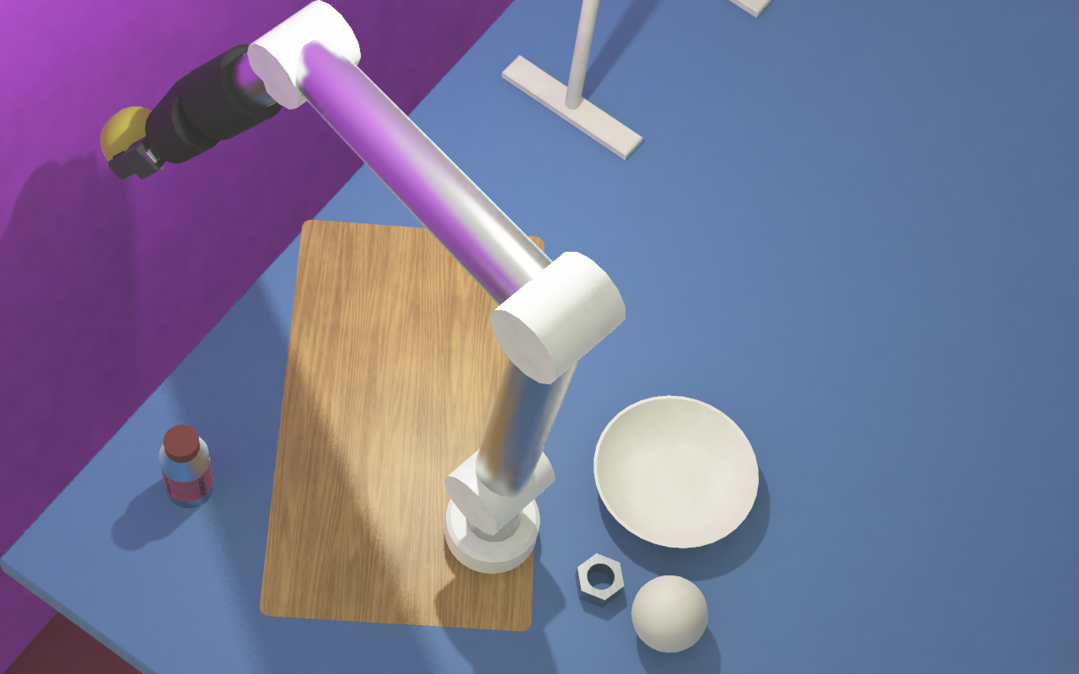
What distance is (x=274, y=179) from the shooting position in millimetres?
2321

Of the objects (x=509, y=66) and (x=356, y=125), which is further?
(x=509, y=66)

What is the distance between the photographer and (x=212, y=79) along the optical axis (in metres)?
1.523

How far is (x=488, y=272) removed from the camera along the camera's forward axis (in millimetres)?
1252

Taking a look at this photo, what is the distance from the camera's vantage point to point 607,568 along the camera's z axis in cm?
159.1

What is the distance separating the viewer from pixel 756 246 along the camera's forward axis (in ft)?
5.862

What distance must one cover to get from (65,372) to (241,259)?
0.350 m

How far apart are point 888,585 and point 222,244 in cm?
104.6

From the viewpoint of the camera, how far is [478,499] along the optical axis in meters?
1.475

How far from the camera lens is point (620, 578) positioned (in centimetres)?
158.2

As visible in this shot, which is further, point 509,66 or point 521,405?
point 509,66

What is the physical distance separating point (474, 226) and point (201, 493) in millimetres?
452

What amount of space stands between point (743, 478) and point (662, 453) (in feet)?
0.263

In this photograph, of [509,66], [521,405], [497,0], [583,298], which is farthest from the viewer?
[497,0]

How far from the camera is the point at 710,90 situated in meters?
1.875

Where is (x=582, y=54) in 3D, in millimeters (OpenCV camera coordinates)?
(43, -277, 1751)

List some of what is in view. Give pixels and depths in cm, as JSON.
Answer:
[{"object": "ball", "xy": [669, 613], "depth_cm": 152.3}, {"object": "bottle", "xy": [185, 467], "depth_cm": 153.2}]

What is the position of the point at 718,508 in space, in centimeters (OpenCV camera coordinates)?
(16.4, 15.7, 163.6)
